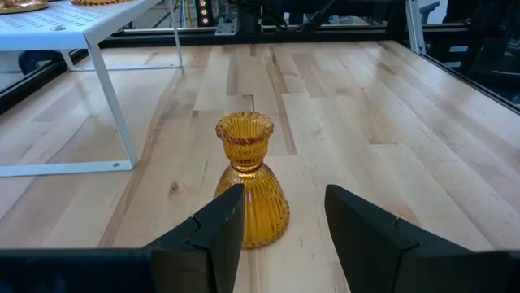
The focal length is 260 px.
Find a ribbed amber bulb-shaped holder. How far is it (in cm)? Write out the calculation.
Position in the image: (244, 129)
Endpoints: (236, 113), (260, 246)
Span in pixels = √((260 - 236)² + (246 - 113)²) = 135 px
True span ≈ 10.2 cm
Depth = focal length × true span / span in pixels = 260 × 10.2 / 135 = 19.6 cm
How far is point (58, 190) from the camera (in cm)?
25.3
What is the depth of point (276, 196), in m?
0.204
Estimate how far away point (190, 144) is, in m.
0.315
